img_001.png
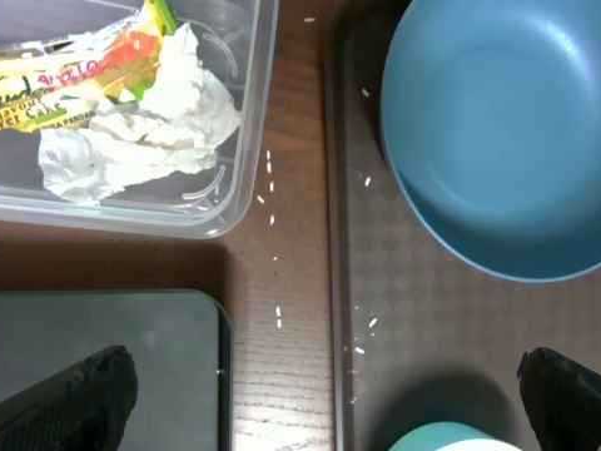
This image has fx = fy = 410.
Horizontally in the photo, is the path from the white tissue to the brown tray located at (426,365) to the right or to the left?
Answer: right
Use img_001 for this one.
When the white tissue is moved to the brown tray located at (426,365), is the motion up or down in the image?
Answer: down
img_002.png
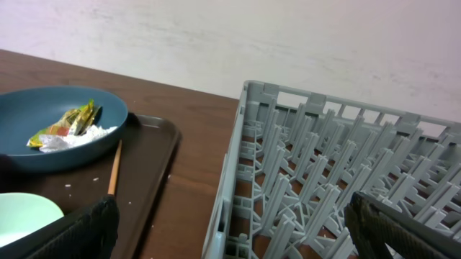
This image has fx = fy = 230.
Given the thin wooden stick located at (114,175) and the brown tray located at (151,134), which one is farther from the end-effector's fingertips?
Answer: the brown tray
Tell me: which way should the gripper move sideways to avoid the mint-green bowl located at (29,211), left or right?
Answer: right
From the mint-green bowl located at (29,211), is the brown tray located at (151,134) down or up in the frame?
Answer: up
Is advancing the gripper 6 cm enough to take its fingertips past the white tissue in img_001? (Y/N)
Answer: N
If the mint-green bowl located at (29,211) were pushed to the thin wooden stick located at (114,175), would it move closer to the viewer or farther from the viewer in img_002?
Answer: farther
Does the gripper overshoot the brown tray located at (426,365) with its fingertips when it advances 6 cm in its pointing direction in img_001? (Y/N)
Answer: N
